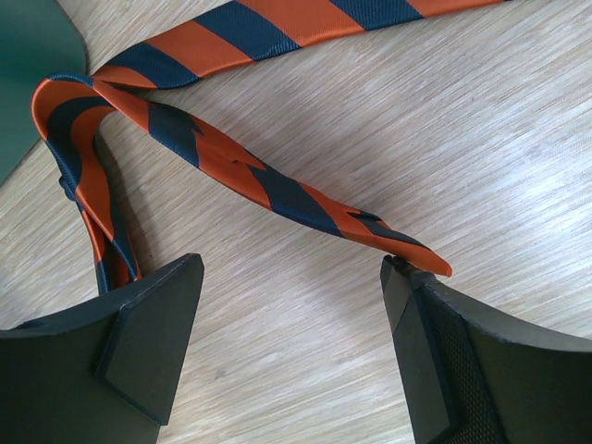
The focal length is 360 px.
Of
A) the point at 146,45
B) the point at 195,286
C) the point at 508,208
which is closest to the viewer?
the point at 195,286

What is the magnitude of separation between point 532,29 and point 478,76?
2.6cm

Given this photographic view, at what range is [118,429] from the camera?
86 millimetres

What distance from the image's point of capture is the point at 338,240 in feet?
0.630

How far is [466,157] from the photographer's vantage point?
167 millimetres

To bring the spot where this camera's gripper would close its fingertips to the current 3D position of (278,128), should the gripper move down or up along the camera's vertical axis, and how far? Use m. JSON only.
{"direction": "up", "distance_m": 0.067}

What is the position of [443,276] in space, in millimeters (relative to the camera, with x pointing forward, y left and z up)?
(165, -67, -25)

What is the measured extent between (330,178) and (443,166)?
2.15 inches

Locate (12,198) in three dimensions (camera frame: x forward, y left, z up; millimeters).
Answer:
(251, 199, 16)

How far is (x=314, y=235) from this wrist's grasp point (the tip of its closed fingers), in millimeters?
48

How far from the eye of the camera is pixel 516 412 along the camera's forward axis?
0.205ft

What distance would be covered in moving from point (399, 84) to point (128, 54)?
0.142 meters

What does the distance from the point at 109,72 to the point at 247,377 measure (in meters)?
0.193

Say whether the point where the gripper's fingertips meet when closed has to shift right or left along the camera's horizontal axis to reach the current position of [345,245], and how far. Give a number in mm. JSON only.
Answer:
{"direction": "right", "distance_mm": 28}

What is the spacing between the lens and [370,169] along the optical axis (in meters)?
0.180

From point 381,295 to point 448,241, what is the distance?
44 millimetres

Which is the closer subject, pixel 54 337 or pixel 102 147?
pixel 54 337

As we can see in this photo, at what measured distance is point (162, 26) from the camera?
0.196 metres

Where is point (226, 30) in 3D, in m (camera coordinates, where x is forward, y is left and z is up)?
(0.181, 0.036, 0.096)

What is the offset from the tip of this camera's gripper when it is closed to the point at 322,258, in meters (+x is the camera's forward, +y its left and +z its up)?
(0.047, -0.016, -0.002)

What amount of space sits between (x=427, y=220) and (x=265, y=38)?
120 millimetres

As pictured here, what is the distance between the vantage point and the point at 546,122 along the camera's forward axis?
0.156 m

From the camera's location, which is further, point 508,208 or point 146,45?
point 146,45

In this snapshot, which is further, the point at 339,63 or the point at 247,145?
the point at 247,145

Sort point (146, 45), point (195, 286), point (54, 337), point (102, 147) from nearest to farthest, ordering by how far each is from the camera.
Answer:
point (54, 337), point (195, 286), point (146, 45), point (102, 147)

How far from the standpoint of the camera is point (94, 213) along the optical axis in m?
0.188

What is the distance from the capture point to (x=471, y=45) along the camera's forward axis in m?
0.158
